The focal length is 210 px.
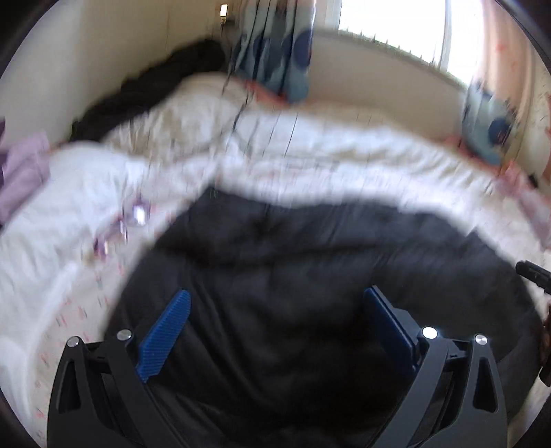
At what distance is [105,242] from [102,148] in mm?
324

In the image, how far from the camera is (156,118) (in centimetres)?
46.0

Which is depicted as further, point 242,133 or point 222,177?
point 242,133

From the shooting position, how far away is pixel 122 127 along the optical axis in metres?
0.414

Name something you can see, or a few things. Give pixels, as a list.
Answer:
- large black padded garment (310, 275)

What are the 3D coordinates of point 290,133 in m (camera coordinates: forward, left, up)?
(0.556, -0.039, 0.276)

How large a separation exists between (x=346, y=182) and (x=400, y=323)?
0.406m

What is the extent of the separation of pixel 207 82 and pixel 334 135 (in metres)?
0.462

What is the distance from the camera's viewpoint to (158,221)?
0.942ft

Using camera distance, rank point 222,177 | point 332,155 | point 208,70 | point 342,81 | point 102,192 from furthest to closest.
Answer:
1. point 342,81
2. point 208,70
3. point 332,155
4. point 222,177
5. point 102,192

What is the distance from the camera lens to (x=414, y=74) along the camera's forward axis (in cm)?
65.1

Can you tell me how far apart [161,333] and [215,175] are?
0.384 metres

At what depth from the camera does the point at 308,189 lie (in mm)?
404

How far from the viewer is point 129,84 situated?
1.399ft

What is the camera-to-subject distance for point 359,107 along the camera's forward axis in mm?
813

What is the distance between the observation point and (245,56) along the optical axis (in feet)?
2.045

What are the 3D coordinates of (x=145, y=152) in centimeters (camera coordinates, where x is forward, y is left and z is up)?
(44.3, 33.9, 20.0)

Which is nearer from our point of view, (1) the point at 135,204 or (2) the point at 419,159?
(1) the point at 135,204
